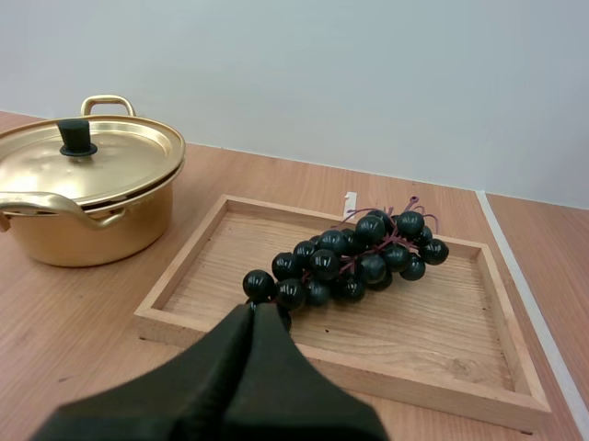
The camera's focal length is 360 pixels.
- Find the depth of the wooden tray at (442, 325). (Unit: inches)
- About 10.6 inches
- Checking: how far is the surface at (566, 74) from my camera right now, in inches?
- About 14.5 inches
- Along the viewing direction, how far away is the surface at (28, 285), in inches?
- About 10.8 inches
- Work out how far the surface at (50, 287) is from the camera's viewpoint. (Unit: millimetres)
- About 275 millimetres
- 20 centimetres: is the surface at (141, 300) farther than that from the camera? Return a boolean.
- True
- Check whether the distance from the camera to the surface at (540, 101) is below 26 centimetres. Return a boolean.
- False
